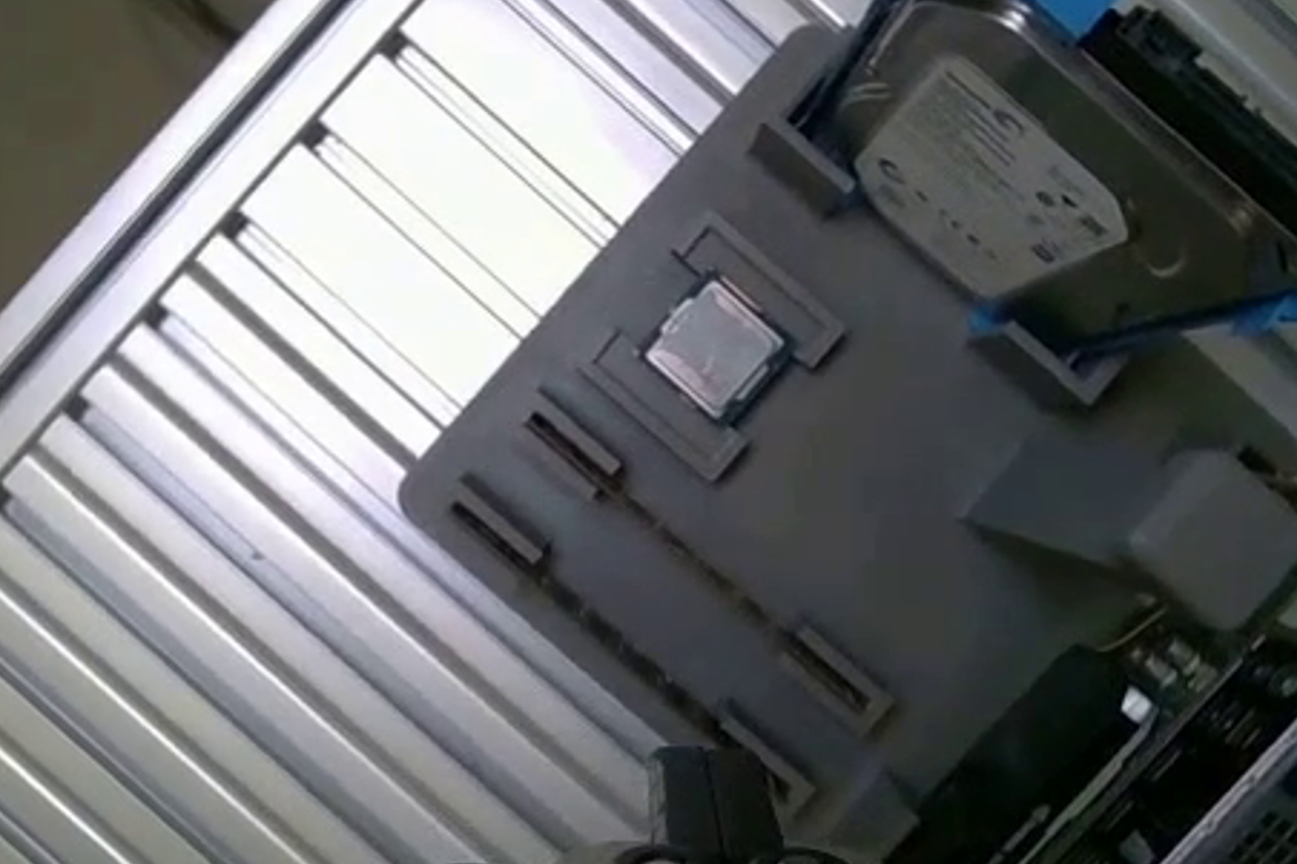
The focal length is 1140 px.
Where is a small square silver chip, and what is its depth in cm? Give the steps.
Pixel: (715, 348)
Endpoints: (675, 309), (756, 390)
Apparent span = sqrt((756 - 675)^2 + (390 - 309)^2) = 115 px
True span: about 3.5 cm
Depth = focal length * true span / apparent span = 1140 * 3.5 / 115 = 34.7 cm
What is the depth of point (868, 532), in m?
0.362
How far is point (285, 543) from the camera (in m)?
0.371
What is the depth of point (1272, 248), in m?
0.222
